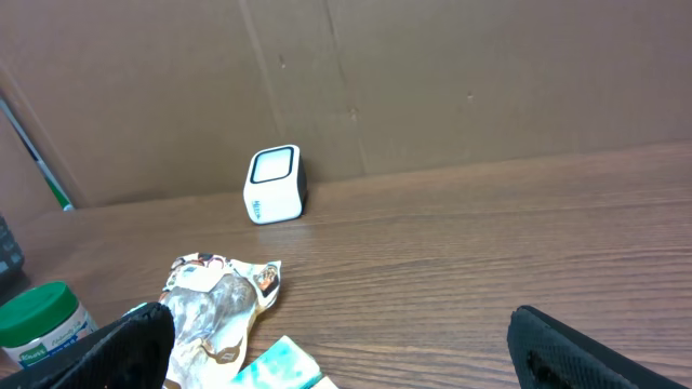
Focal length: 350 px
| estimated depth of the green-lidded jar at (47, 320) (cm) | 32.9 |
| the green-lidded jar at (47, 320) sideways distance from gripper (cm) | 28.2 left |
